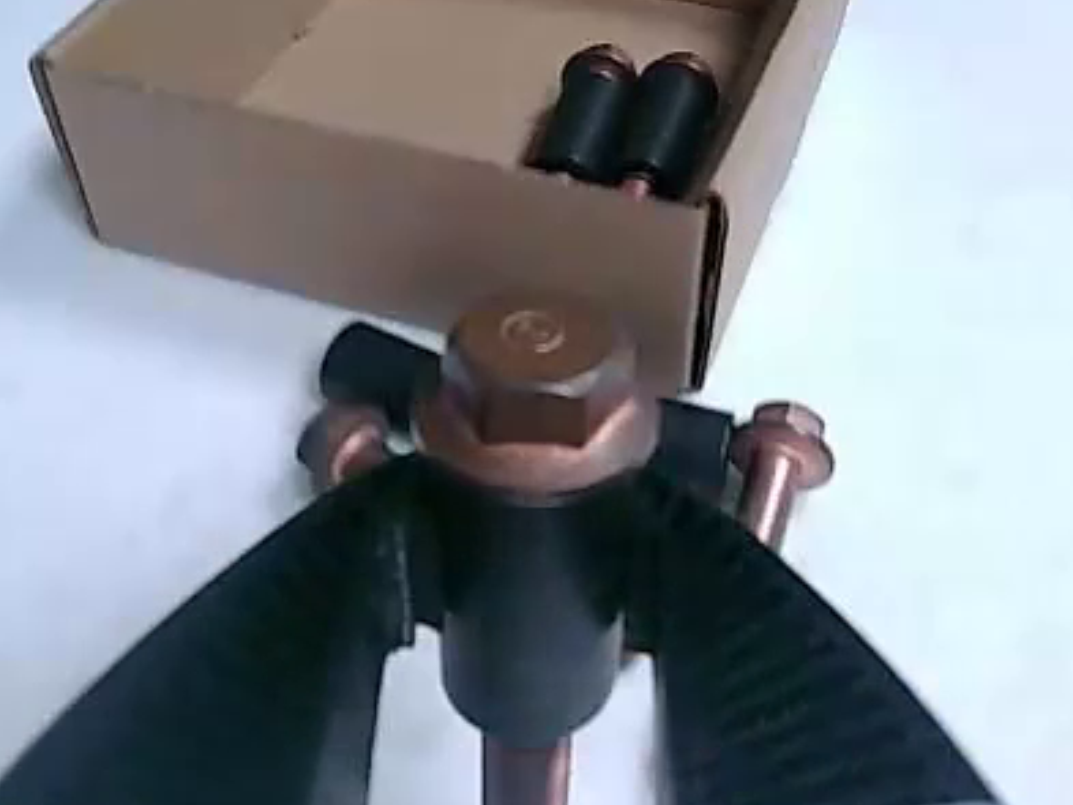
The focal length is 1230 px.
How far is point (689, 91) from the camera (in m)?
0.315
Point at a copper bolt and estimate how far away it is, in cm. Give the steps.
Position in the image: (779, 448)
Endpoints: (735, 439), (807, 490)
Apparent span = √((807 - 735)² + (490 - 439)²) = 88 px
Real span ≈ 1.7 cm
Depth = focal length · real span / apparent span = 1230 · 1.7 / 88 = 23.8 cm
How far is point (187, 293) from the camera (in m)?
0.285
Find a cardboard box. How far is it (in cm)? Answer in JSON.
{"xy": [402, 85], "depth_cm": 35.5}
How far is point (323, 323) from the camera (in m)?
0.278
